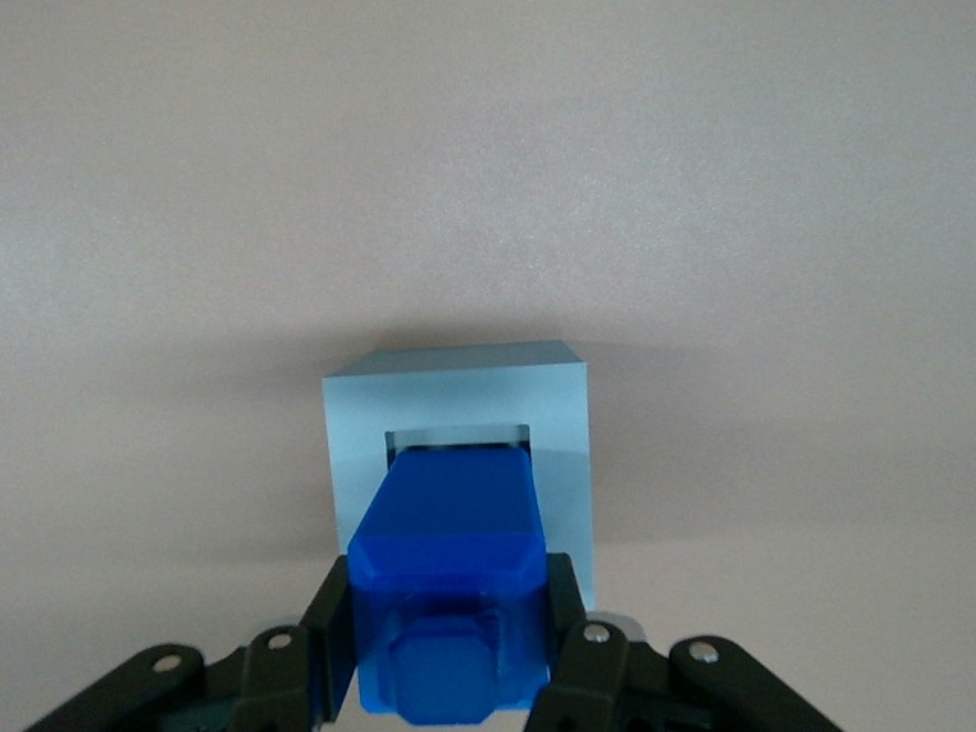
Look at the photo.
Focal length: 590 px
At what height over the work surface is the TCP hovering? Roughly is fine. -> 13 cm
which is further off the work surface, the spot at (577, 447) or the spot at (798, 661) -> the spot at (577, 447)
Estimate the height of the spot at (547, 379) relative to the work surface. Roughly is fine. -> 8 cm
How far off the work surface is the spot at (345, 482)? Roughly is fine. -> 8 cm
